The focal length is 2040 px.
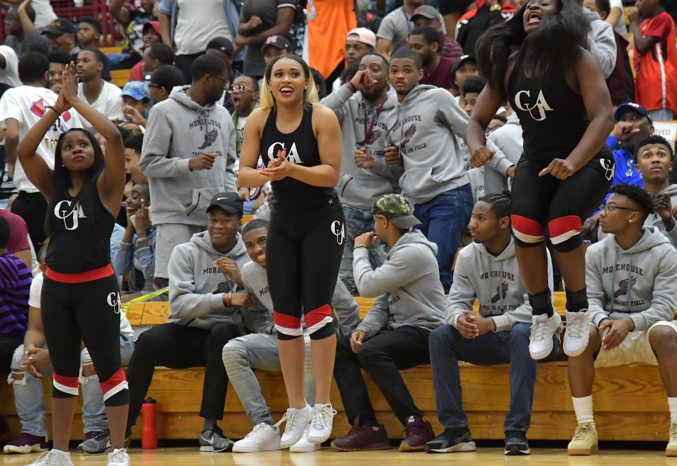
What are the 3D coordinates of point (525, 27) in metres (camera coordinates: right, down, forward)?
(0.82, -0.90, 8.92)

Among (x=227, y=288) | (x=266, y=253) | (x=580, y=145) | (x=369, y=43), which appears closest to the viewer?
(x=580, y=145)

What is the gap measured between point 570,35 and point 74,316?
3.00m

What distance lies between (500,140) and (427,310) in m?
2.55

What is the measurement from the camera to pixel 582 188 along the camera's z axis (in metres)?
8.75

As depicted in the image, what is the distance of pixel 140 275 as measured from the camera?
52.4 ft

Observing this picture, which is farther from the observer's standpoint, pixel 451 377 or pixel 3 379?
pixel 3 379

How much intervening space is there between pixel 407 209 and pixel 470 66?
15.8ft

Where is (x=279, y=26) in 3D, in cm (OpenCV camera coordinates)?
(-58, -202, 1994)

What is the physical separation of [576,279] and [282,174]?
4.81 ft

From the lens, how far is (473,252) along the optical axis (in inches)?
451

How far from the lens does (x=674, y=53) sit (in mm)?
17498

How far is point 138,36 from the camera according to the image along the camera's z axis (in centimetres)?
2576

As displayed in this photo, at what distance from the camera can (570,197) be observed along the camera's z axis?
8.76m

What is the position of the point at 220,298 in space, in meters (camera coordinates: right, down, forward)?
(-0.70, 0.39, 12.21)

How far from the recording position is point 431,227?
1326cm

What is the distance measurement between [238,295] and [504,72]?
336 cm

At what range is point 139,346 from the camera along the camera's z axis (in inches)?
485

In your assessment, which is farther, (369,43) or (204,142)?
(369,43)

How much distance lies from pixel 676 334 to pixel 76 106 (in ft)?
10.6

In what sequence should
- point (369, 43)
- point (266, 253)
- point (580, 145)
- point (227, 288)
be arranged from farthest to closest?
1. point (369, 43)
2. point (227, 288)
3. point (266, 253)
4. point (580, 145)

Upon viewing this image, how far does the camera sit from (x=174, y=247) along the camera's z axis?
12834mm

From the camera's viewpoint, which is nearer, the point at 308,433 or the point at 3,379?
the point at 308,433
